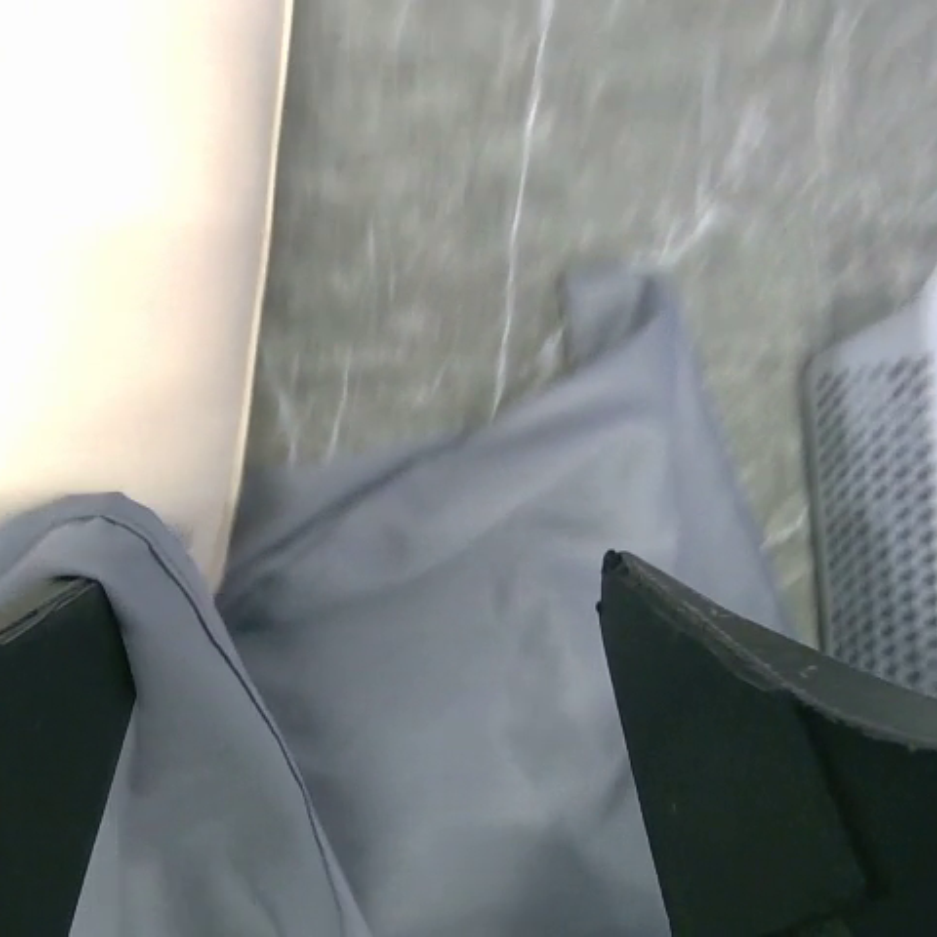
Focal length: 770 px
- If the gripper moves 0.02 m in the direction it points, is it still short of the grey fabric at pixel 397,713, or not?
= Yes.
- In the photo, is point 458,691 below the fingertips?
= Yes.
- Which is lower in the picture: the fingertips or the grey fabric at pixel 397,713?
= The grey fabric at pixel 397,713.
